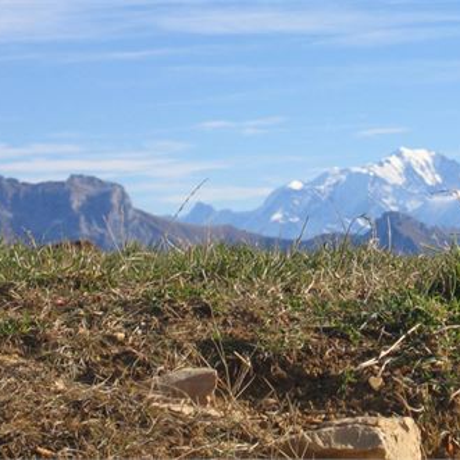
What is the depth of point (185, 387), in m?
5.18
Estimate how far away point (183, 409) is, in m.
5.01
